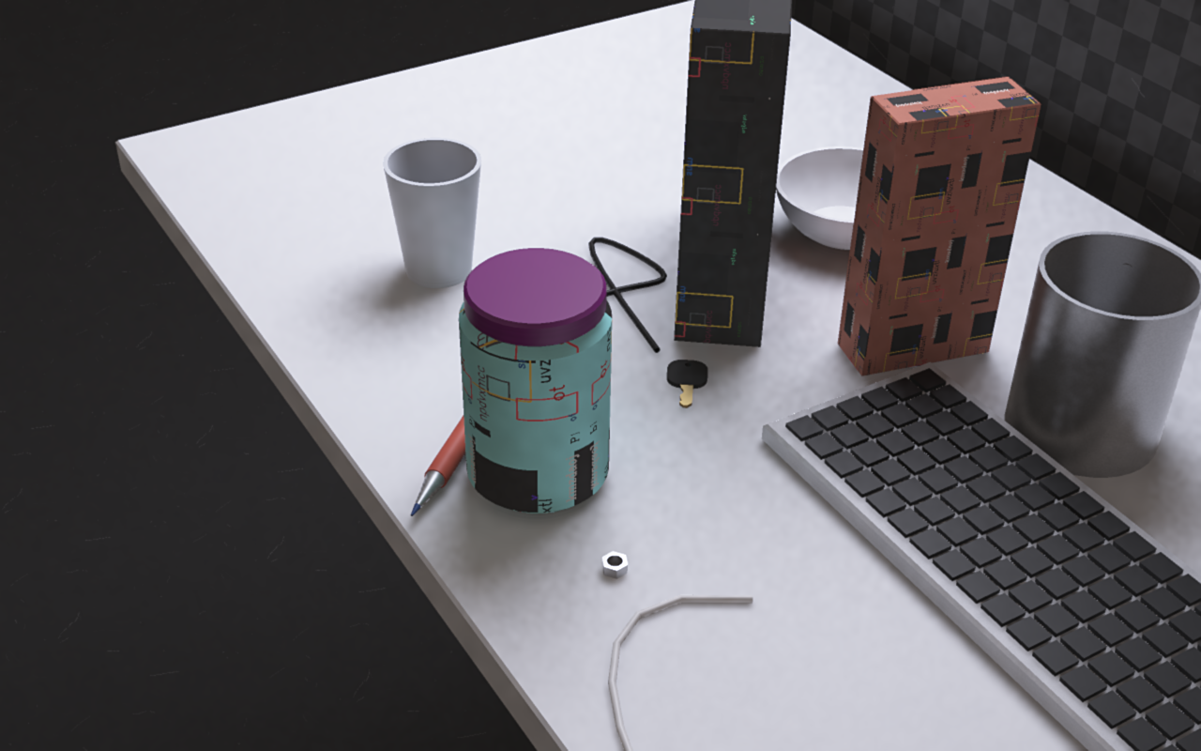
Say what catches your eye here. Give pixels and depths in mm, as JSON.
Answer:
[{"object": "box", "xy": [730, 167], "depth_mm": 907}, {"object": "key", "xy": [687, 378], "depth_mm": 951}]

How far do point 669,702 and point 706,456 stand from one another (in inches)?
7.52

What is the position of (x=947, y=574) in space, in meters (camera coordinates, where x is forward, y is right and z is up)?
(0.798, 0.184, -0.106)

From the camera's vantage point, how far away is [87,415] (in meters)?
2.057

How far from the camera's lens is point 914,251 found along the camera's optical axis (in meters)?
0.912

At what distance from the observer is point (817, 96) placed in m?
1.275

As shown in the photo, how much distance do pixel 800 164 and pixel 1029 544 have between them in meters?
0.393

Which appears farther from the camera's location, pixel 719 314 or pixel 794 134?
pixel 794 134

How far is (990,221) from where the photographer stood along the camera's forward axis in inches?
36.07

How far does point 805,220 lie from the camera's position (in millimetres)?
1051

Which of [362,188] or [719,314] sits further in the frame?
[362,188]

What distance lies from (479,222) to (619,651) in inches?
17.00

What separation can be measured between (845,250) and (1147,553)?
1.145 feet

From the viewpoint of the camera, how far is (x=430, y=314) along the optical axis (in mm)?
1011

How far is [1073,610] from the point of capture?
0.776 metres

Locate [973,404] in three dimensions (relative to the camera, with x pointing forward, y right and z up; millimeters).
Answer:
(912, 226, -17)

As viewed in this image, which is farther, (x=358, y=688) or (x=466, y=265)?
(x=358, y=688)

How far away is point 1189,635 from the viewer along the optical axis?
76.3 centimetres
